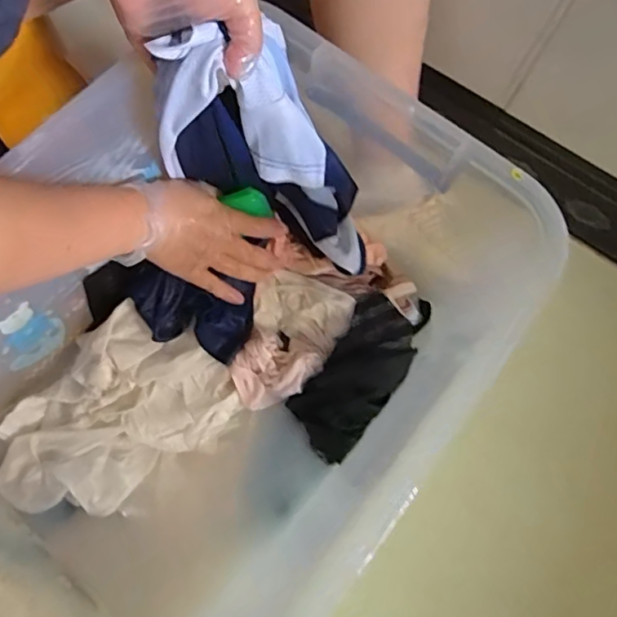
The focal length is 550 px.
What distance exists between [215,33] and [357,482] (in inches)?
16.19

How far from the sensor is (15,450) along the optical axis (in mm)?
528

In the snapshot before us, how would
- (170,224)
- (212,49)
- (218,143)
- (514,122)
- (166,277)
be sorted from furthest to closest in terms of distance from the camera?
(514,122) > (166,277) > (170,224) > (218,143) > (212,49)

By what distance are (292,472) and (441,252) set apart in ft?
0.905

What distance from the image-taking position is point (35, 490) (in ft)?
1.725

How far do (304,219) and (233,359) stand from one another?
0.494 ft

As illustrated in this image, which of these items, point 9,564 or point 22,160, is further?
point 9,564

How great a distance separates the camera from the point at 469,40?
59.9cm

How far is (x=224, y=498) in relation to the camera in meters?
0.536

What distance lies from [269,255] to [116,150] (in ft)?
0.586

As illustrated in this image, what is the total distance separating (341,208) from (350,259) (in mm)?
51

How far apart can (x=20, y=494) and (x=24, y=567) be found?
0.073 m

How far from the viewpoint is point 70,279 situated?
1.619ft

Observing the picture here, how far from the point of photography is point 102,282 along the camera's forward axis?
527 mm

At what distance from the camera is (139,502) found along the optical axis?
53.2 centimetres

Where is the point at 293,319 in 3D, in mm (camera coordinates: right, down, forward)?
(-16, 11, 566)

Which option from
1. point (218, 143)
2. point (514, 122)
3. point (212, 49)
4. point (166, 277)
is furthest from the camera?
point (514, 122)

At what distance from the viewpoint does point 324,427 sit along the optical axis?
0.533 m

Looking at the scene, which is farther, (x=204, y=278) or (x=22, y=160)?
(x=204, y=278)

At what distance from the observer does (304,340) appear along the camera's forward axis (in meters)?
0.565

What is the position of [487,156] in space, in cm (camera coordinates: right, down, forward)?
(13.0, -11.1, 39.4)

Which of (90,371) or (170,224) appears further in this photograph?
(90,371)

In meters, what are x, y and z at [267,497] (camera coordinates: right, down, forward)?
(-0.039, 0.179, 0.543)
